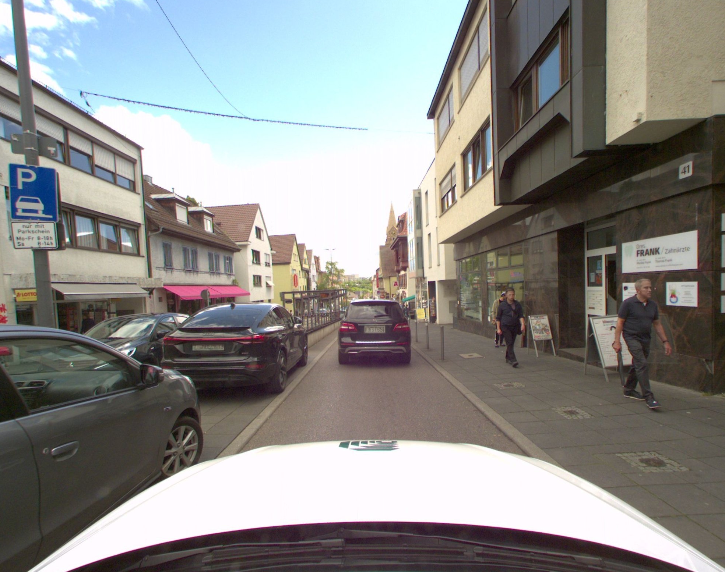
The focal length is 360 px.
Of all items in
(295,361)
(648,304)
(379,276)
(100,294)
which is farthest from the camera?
(379,276)

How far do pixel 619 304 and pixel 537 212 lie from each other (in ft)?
16.7

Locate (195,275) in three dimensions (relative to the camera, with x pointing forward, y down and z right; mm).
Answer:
(25785, -715, -12043)

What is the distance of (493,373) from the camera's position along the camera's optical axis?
23.9 feet

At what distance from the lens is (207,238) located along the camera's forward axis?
27.1 metres

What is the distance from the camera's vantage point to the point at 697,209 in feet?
16.4

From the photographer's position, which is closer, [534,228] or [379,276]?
[534,228]

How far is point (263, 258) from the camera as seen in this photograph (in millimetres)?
41630

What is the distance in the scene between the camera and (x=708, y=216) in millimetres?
4867

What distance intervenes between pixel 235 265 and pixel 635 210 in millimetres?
34785

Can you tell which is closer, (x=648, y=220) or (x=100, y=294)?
(x=648, y=220)

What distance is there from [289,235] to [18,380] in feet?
201

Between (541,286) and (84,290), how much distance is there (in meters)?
16.2

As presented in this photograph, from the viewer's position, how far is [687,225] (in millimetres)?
5150

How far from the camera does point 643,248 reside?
601 cm

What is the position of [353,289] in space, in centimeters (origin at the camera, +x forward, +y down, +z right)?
(4235, 47, -113)

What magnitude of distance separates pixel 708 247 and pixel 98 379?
7.05 m

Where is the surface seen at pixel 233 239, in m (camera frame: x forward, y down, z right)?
(36.38, -4.57, -13.00)

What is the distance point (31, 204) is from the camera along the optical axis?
4.24m

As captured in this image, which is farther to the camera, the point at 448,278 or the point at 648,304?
the point at 448,278

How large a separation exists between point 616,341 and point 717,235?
1.90 m

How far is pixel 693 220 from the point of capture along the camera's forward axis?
5081 mm

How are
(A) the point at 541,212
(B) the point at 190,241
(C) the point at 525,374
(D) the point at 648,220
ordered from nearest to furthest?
(D) the point at 648,220, (C) the point at 525,374, (A) the point at 541,212, (B) the point at 190,241
